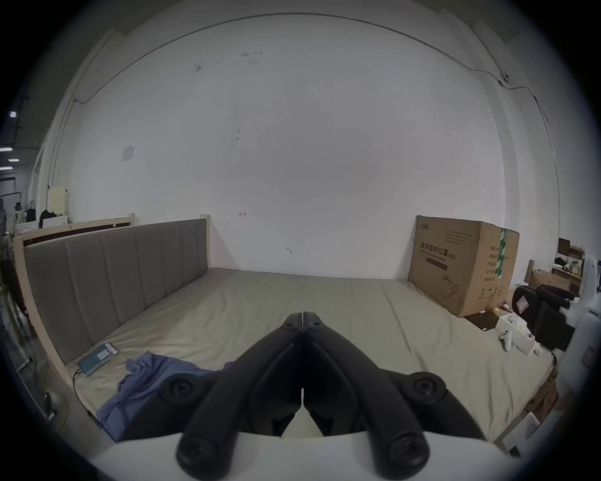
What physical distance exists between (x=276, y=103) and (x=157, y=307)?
1.420 meters

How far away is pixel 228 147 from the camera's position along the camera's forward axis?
1.078m

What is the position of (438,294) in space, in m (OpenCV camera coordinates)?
(0.812, 0.316, 0.819)

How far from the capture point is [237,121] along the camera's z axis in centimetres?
104.3

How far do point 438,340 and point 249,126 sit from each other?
5.233ft

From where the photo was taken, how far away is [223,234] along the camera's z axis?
117.7 cm

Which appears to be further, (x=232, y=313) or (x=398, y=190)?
(x=398, y=190)

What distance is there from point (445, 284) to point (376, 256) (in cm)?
51.4

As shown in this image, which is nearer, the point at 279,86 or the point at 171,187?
the point at 279,86

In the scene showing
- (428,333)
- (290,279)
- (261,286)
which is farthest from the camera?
(290,279)

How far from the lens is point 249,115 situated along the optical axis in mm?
1034

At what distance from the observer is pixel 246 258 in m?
1.199

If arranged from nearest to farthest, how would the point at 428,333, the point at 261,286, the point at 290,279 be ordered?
the point at 428,333
the point at 261,286
the point at 290,279

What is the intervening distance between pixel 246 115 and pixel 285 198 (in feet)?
2.297

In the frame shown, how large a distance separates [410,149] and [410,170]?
6.41 inches

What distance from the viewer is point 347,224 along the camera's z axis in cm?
115.0

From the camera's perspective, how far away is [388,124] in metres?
1.013

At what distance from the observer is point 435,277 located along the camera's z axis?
875mm

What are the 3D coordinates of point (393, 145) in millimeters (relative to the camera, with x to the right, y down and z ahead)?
(658, -683, 1040)

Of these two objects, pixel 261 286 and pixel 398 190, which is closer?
pixel 261 286

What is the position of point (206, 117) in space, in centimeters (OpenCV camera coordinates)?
(-72.7, -95.8, 103.4)

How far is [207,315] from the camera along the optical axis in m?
0.612

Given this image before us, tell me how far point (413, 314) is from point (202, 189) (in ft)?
4.926
